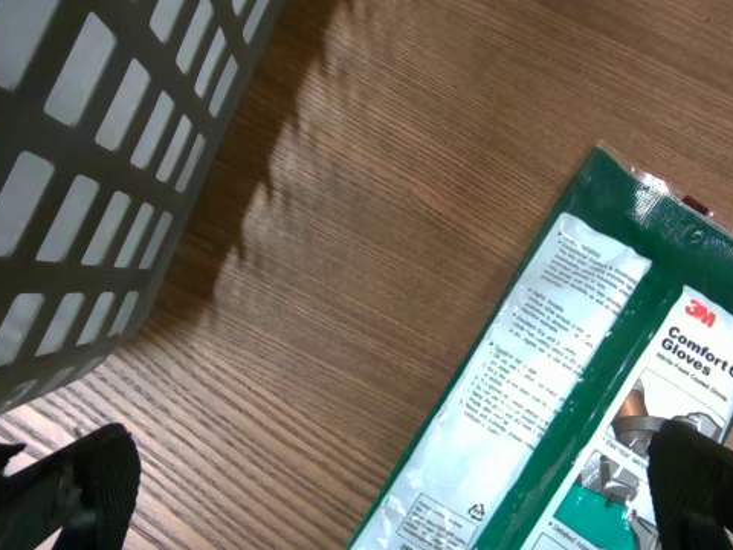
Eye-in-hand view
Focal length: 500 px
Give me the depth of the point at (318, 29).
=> Its depth is about 10.7 in.
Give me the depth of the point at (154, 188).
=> Its depth is about 8.2 in.
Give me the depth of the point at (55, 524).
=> Its depth is about 3.0 in.
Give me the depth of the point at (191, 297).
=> Its depth is about 10.4 in.
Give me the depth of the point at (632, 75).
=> Its depth is about 10.3 in.
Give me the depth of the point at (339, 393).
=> Its depth is about 10.1 in.
